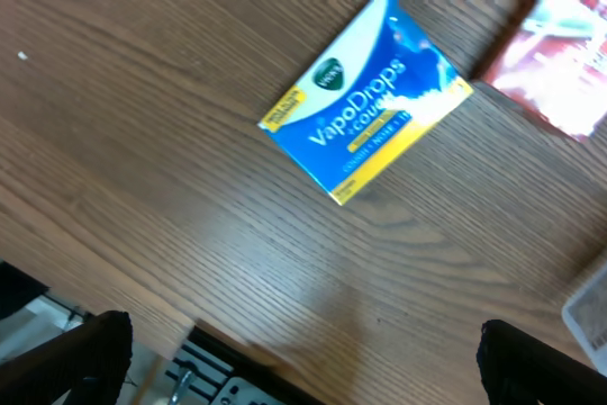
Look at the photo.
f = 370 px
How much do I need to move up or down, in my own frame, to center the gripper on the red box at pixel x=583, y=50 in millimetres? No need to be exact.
61 millimetres up.

